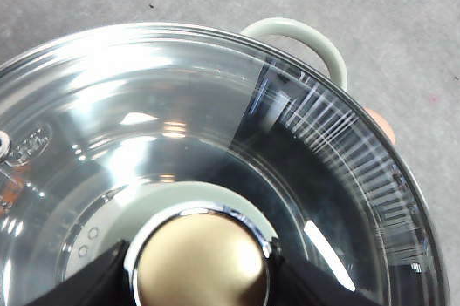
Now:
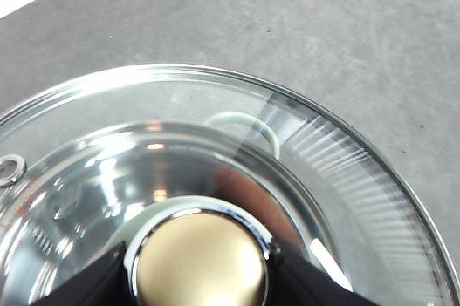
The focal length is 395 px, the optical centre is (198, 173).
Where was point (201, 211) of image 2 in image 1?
moved
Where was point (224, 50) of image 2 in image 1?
out of view
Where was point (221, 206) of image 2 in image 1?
moved
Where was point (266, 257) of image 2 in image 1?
moved
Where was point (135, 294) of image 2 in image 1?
moved
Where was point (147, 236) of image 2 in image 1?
moved
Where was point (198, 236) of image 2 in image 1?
moved
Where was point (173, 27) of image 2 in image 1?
out of view
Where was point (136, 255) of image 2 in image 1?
moved
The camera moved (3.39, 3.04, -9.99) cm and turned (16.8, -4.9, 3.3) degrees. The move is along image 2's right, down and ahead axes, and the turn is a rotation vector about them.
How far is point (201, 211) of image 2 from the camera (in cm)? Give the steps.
Same point in image 1: it moved, so can't triangulate
Depth ≈ 11.6 cm
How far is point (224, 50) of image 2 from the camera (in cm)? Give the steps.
Same point in image 1: out of view, so can't triangulate
Depth ≈ 54.8 cm
